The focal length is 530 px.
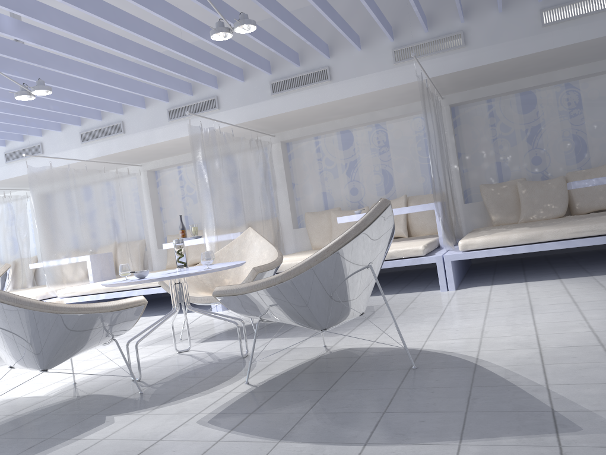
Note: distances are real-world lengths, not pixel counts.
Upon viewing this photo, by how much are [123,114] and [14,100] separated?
1333mm

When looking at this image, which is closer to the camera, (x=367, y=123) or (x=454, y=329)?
(x=454, y=329)

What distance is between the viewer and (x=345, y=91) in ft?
18.4

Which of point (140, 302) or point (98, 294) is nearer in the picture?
point (140, 302)

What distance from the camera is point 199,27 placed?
15.0 ft

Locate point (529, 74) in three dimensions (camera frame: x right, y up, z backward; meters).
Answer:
(2.48, 1.68, -5.77)

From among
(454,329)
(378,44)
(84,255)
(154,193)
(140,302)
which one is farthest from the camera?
(154,193)

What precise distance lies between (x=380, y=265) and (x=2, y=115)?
5638 millimetres

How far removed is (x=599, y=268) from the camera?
171 inches

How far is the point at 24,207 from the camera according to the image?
846 centimetres

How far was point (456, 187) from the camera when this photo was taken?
621 centimetres

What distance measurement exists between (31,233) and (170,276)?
7466 mm

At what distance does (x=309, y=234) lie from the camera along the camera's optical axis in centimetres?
679

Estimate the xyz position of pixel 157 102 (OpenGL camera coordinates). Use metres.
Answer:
(-1.80, 1.54, -6.50)

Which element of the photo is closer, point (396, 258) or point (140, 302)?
point (140, 302)

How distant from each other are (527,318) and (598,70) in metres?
3.95

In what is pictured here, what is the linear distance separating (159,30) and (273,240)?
2834mm

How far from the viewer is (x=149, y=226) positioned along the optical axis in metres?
7.85

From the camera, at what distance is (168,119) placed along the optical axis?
21.1 feet

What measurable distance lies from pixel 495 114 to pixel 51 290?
218 inches

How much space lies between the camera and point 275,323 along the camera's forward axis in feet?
13.1

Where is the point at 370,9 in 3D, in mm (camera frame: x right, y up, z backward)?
(579, 1865, -4501)

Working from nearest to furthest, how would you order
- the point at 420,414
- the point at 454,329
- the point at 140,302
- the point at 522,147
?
the point at 420,414 < the point at 140,302 < the point at 454,329 < the point at 522,147
